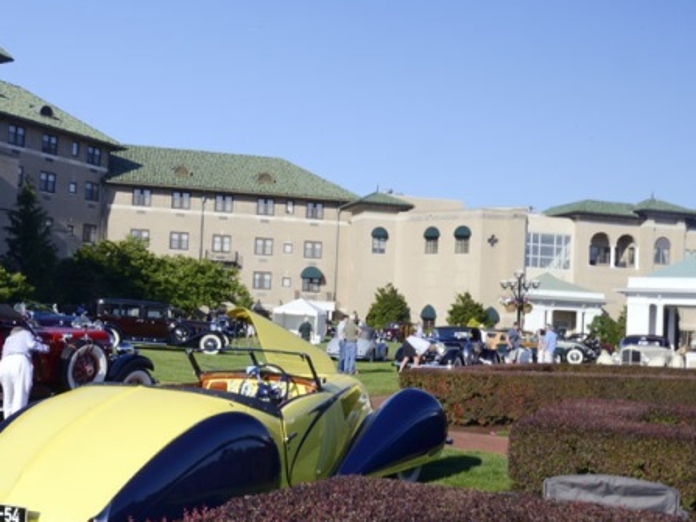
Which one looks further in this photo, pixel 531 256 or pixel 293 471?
pixel 531 256

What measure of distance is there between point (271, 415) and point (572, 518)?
2.11 metres

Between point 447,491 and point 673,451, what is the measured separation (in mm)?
3519

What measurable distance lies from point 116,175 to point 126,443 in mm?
62282

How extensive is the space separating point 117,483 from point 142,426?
0.60 m

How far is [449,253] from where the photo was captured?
67648 millimetres

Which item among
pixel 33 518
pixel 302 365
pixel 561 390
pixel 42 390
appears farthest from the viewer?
pixel 561 390

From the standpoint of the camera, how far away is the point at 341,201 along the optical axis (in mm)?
69646

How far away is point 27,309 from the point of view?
2392 cm

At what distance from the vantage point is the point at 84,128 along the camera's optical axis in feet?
206

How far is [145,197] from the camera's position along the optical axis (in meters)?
65.4

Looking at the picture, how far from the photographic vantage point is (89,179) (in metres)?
63.0

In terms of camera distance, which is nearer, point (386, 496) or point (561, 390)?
point (386, 496)

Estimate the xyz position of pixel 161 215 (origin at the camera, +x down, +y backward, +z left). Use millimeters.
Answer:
(-3323, -65638, 13692)

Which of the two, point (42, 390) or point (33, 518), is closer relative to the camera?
point (33, 518)

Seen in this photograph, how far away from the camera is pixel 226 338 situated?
31.9 metres

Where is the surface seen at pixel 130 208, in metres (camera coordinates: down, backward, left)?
(-3.87, -64.98, 15.86)

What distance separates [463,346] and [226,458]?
2649cm

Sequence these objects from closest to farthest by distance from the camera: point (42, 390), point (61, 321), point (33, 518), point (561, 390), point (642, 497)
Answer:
point (33, 518), point (642, 497), point (42, 390), point (561, 390), point (61, 321)

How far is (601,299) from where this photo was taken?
58.8 meters

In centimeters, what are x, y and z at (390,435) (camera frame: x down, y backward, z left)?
(146, -759, -35)

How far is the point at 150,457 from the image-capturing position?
195 inches

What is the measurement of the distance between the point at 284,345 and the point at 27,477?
3.69 m
